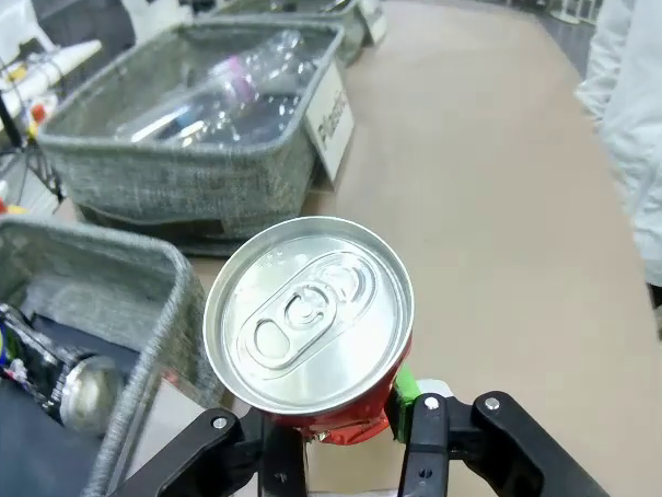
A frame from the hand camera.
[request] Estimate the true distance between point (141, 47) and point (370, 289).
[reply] Roughly 41.1 centimeters
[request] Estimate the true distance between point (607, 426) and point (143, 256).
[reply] Roughly 30.9 centimeters
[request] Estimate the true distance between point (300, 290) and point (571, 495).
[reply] Roughly 8.5 centimeters
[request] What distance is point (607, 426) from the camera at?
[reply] Roughly 19.7 centimeters
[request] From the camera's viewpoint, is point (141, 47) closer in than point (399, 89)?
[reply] Yes
